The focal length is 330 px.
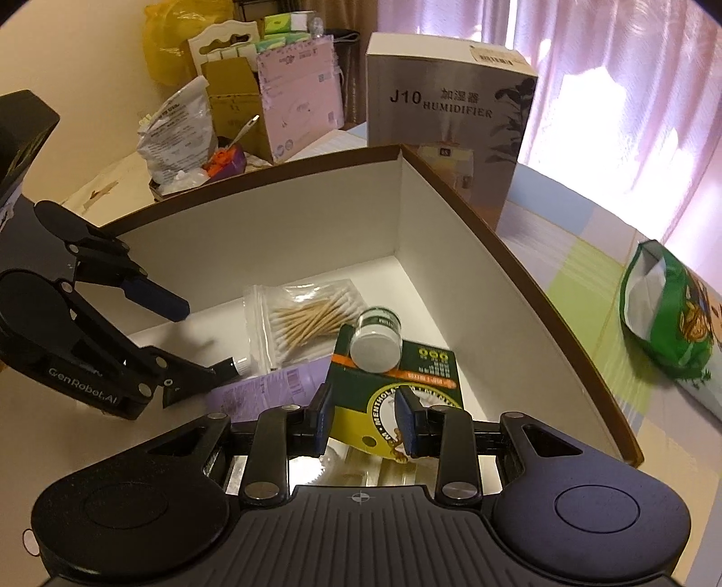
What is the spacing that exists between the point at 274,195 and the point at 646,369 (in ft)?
1.191

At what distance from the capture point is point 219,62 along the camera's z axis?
0.758 meters

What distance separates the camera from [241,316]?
278 mm

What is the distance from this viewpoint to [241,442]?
3.45 inches

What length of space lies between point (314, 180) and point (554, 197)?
0.340 metres

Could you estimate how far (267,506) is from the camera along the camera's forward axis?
0.175 feet

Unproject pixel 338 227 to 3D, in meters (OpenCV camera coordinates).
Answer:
(-0.017, -0.069, 0.267)

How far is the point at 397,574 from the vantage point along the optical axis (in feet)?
0.124

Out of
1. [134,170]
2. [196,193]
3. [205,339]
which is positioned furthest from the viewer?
[134,170]

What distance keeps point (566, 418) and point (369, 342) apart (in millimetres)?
107

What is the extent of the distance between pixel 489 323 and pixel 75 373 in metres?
0.213

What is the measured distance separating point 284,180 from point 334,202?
0.145 feet

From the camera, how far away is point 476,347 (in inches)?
8.42

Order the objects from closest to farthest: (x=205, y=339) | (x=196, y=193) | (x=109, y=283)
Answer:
1. (x=109, y=283)
2. (x=196, y=193)
3. (x=205, y=339)

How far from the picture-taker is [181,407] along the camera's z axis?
22.9 centimetres

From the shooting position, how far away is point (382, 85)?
0.702 ft

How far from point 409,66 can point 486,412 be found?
0.258 meters

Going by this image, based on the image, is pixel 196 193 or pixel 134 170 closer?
pixel 196 193

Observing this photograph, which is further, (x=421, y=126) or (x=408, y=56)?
(x=421, y=126)

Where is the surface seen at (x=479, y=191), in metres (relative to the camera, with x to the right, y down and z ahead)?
(0.110, -0.112, 0.284)

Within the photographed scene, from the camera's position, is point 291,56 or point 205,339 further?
point 291,56

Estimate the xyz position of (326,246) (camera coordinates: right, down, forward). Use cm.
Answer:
(-2.8, -5.5, 27.8)

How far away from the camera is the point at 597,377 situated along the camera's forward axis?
0.118 meters
